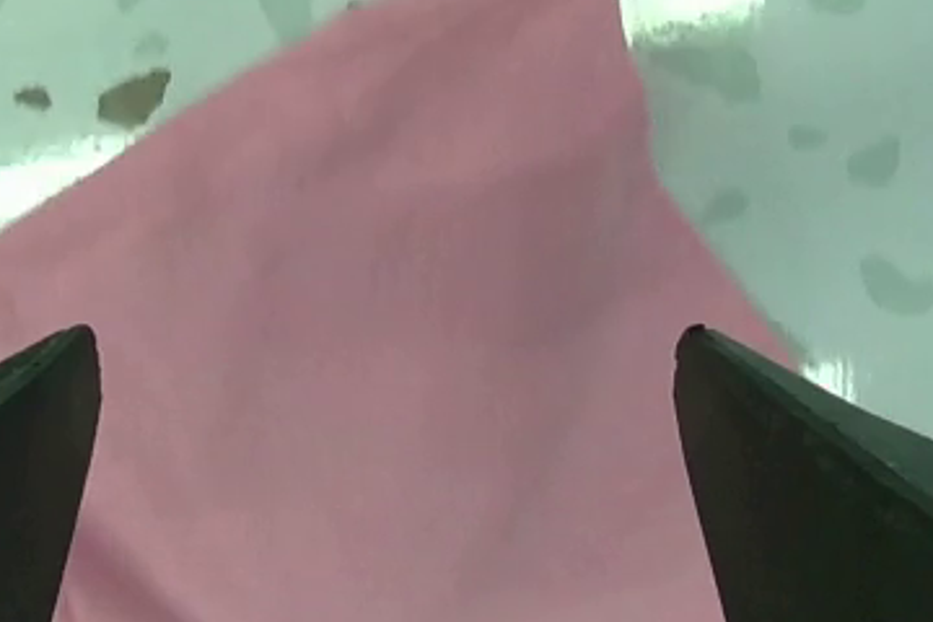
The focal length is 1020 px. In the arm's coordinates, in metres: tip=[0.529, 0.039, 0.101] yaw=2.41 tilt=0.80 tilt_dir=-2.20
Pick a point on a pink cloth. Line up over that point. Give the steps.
Pink cloth: pixel (387, 592)
Where the gripper would land: (426, 284)
Gap right in the image ≈ -0.010 m
Gap up in the image ≈ -0.076 m
Image right, in the arm's axes = (cos(yaw), sin(yaw)) = (cos(2.41), sin(2.41)) = (-0.744, 0.668)
Image up, in the arm's axes = (-sin(yaw), cos(yaw)) = (-0.668, -0.744)
Move = gap right × image right + gap up × image up = -0.010 × (-0.744, 0.668) + (-0.076) × (-0.668, -0.744) = (0.058, 0.050) m
New position = tip + move = (0.529, 0.039) + (0.058, 0.050) = (0.587, 0.089) m
Length of the move = √(0.058² + 0.050²) = 0.077 m
Already lined up (within 0.02 m)? 0.077 ≥ 0.02, so no
